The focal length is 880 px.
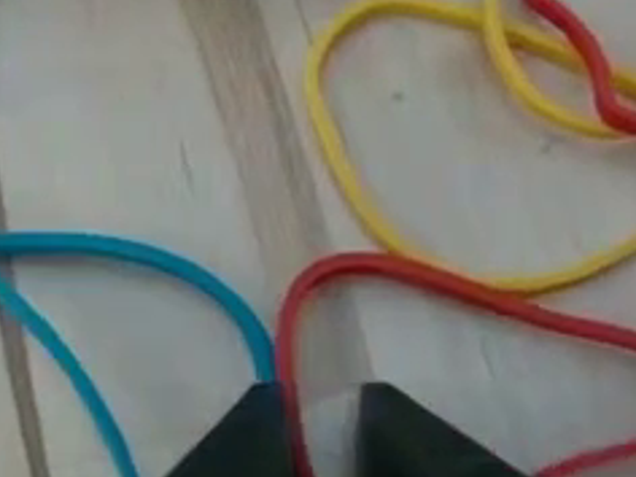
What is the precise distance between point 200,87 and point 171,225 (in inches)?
0.88

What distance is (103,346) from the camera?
113 mm

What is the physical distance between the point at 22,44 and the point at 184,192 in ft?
0.118

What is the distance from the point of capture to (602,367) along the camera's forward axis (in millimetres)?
115

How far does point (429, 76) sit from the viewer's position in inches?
5.16

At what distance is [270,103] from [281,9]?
0.055ft

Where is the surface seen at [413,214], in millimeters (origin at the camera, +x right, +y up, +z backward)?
(13, 3, -122)

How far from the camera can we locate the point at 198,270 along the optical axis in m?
0.115

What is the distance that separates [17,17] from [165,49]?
24 millimetres

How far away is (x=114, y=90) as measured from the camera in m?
0.128

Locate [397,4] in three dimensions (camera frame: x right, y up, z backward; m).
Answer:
(0.012, 0.035, -0.134)

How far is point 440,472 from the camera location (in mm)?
80

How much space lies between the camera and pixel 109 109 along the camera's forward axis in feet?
0.416

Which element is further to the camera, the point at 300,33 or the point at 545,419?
the point at 300,33

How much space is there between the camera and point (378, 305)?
0.384ft

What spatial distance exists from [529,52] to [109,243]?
0.068 m

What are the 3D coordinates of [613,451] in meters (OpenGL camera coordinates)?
(0.036, -0.026, -0.110)

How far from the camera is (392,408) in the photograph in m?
0.097
